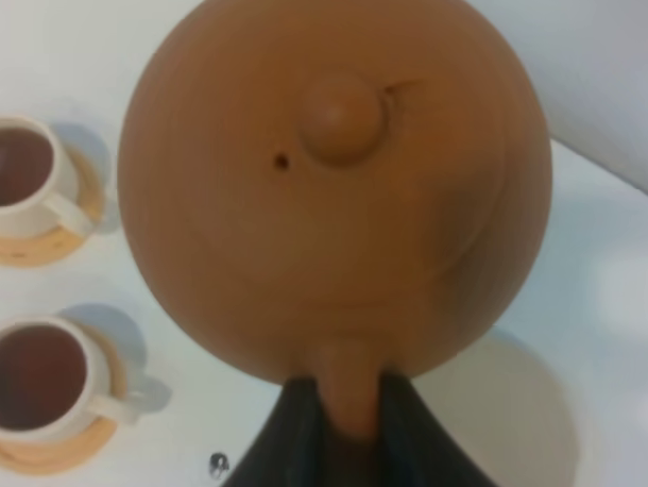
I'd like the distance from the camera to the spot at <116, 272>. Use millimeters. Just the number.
340
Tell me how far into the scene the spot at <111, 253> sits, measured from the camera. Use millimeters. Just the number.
343
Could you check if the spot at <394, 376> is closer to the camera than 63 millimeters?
No
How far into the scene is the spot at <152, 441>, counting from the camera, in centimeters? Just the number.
31.5
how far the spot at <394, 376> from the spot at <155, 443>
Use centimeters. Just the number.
23.2
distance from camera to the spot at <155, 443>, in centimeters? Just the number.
31.4
